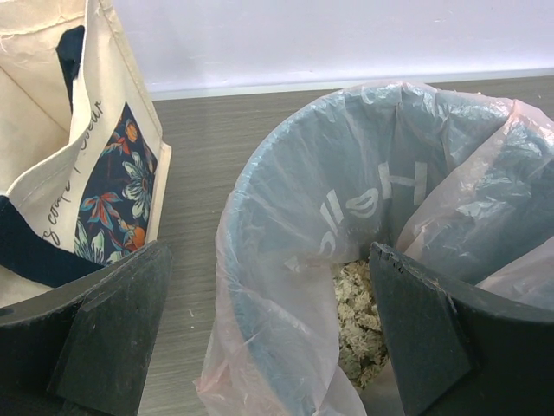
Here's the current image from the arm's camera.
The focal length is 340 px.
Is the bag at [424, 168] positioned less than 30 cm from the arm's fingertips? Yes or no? Yes
